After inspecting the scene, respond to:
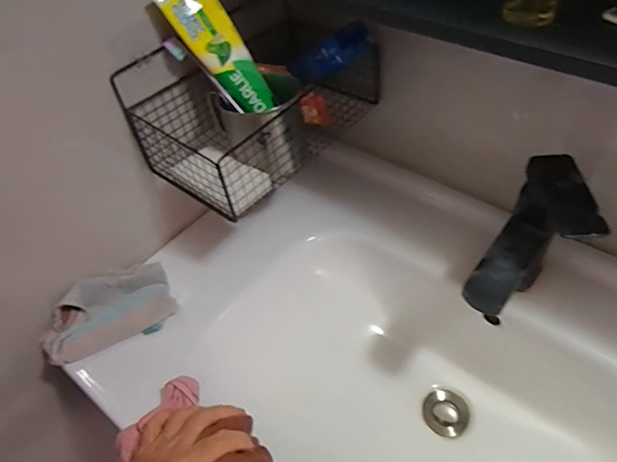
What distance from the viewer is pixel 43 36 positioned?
380 millimetres

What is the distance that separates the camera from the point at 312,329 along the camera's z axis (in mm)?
617

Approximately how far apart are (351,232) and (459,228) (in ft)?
0.516

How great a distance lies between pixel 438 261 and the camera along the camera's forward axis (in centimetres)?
63.9

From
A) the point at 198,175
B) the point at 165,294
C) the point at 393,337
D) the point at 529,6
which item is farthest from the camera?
the point at 393,337

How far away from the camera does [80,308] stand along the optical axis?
22.21 inches

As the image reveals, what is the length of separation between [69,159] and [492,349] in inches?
22.71

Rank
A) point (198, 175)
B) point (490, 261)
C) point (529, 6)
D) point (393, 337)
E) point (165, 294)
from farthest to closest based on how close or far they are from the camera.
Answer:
point (393, 337) → point (165, 294) → point (198, 175) → point (490, 261) → point (529, 6)

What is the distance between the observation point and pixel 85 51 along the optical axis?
0.444m

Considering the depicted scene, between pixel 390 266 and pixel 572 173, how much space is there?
0.905ft

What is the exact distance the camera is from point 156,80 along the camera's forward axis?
1.751 feet

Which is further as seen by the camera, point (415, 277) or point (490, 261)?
point (415, 277)

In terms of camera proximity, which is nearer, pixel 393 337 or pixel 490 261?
pixel 490 261

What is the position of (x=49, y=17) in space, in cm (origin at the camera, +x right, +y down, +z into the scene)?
(-18.8, -15.6, 35.0)

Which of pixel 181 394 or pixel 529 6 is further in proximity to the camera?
pixel 181 394

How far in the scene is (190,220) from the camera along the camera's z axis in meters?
0.678

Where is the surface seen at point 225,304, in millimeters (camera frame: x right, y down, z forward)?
(-102, 90, 584)

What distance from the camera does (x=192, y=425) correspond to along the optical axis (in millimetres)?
431

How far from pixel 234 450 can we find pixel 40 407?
31.9 cm

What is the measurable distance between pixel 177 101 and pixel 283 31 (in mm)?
183

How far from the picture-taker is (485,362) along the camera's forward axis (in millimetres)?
587

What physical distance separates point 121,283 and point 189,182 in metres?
0.173

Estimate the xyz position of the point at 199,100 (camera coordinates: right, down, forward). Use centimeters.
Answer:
(-13.5, -16.2, 58.8)
